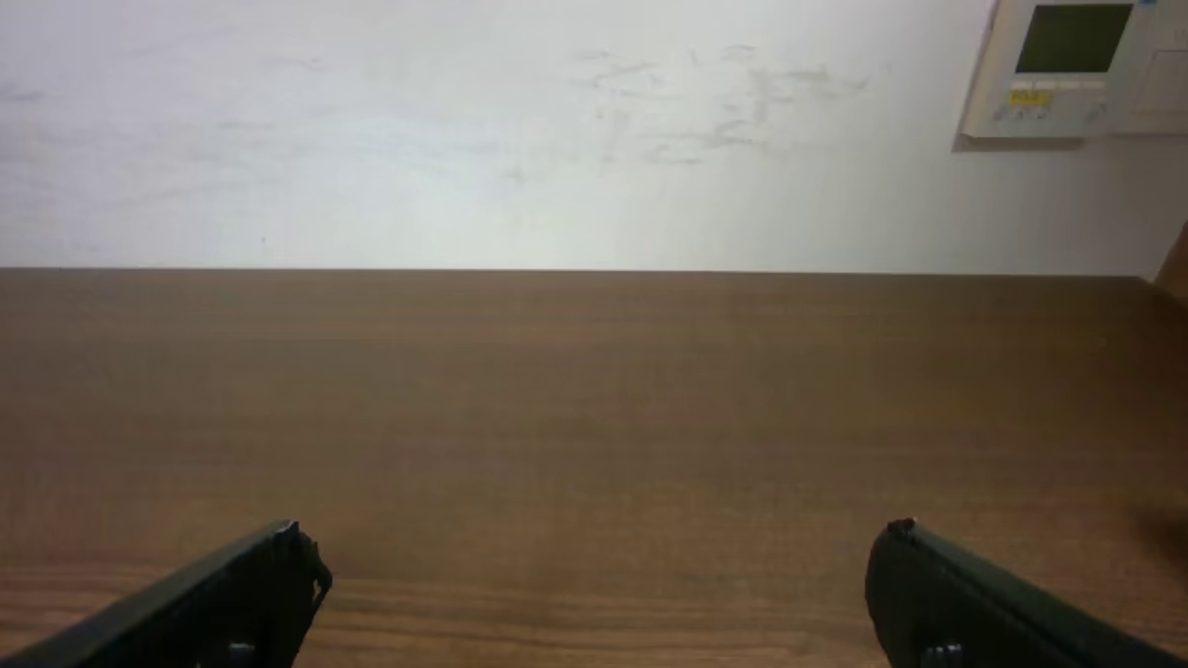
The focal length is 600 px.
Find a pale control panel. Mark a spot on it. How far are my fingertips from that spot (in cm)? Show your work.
Where the fingertips would meet: at (587, 553), depth: about 9.5 cm
Pale control panel: at (1077, 65), depth: about 52.7 cm
Forward = object depth - fingertip depth = 52.7 - 9.5 = 43.2 cm
Right of the fingertips: about 43.2 cm
Down from the fingertips: about -27.0 cm
Total distance = sqrt(forward^2 + right^2 + down^2) = sqrt(43.2^2 + 43.2^2 + (-27.0)^2) = 66.8 cm
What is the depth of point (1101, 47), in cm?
51.9
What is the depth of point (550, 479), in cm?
35.7
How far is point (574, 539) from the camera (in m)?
0.317
